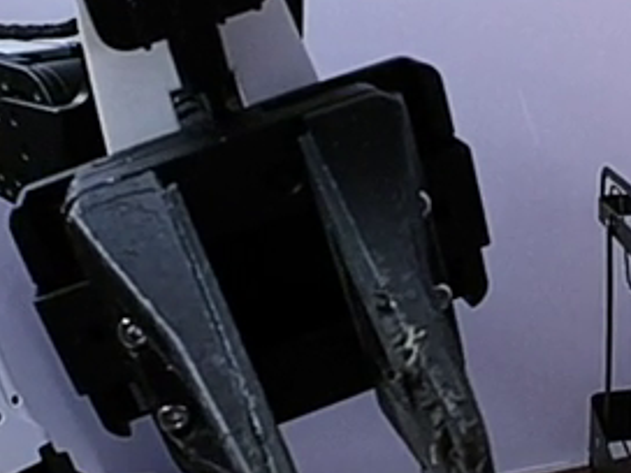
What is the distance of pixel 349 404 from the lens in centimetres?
68.8

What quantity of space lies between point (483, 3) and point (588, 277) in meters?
0.27

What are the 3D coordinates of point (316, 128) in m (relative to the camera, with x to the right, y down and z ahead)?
(0.000, -0.020, 0.147)

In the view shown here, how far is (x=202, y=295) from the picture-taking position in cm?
13.1

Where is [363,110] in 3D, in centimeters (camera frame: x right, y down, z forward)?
(0.9, -2.5, 15.2)

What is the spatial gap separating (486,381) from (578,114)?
0.26 metres

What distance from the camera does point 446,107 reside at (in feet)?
0.59

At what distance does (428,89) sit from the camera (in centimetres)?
17.8

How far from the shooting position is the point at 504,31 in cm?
63.7

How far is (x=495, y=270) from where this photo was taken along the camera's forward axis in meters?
0.69

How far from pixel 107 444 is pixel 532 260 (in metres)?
0.42

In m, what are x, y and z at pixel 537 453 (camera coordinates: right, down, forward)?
(0.214, 0.213, 0.728)

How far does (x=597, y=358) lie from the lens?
2.338 ft

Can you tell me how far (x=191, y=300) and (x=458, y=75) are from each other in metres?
0.55

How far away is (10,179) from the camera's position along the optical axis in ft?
0.94

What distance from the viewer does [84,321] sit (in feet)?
0.57
